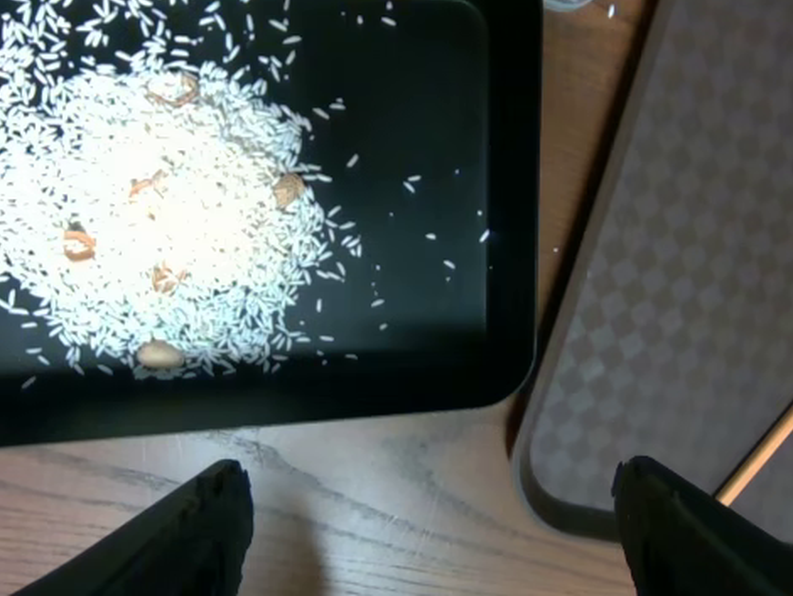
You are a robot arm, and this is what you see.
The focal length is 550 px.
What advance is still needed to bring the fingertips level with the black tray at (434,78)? About 19.1cm.
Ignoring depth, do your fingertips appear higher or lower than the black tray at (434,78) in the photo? Lower.
